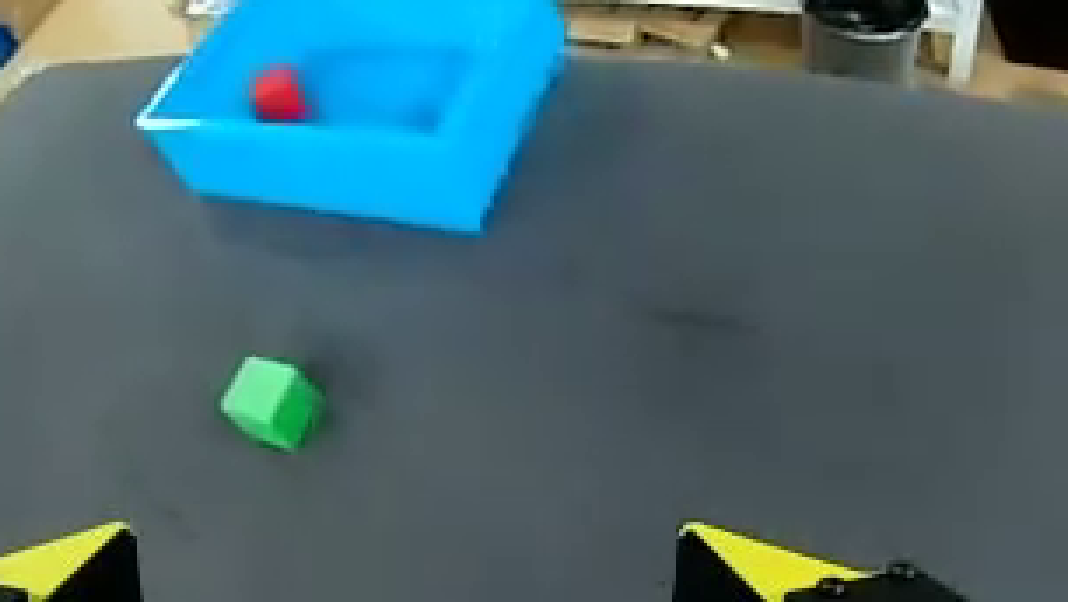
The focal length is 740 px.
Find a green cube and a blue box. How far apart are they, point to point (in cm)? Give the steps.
Green cube: at (274, 404), depth ~ 32.4 cm
Blue box: at (428, 57), depth ~ 49.3 cm
Gap across the image ~ 21.8 cm
Depth gap = 49.3 - 32.4 = 16.9 cm
Distance = sqrt(gap across the image**2 + depth gap**2) = sqrt(21.8**2 + 16.9**2) = 27.6 cm
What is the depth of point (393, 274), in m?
0.387
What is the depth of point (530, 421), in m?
0.311
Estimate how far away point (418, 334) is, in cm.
35.8
